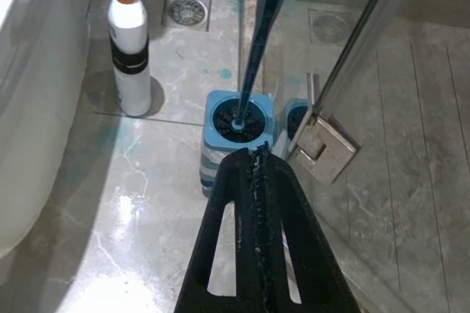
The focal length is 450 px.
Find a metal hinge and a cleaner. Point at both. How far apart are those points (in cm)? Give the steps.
Metal hinge: pixel (325, 148), depth ≈ 49.6 cm
Cleaner: pixel (130, 48), depth ≈ 68.1 cm
Offset across the image ≈ 30.2 cm
Depth offset = 68.1 - 49.6 = 18.5 cm
Total distance = sqrt(offset across the image^2 + depth offset^2) = sqrt(30.2^2 + 18.5^2) = 35.4 cm
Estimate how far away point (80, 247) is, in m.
0.73
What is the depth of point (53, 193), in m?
0.77
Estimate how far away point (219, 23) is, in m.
0.97
